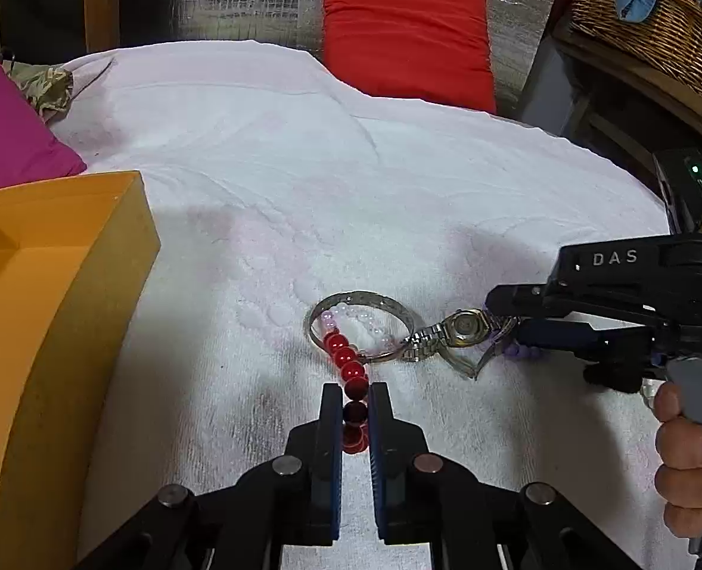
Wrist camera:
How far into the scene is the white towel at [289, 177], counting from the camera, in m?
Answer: Approximately 0.324 metres.
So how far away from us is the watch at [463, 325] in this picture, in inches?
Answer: Somewhere near 8.8 inches.
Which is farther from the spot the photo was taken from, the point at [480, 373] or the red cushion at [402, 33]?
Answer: That's the red cushion at [402, 33].
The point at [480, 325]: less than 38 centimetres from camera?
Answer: Yep
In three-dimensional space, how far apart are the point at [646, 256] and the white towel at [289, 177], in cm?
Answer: The distance is about 28.8 centimetres.
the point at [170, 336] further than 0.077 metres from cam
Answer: Yep
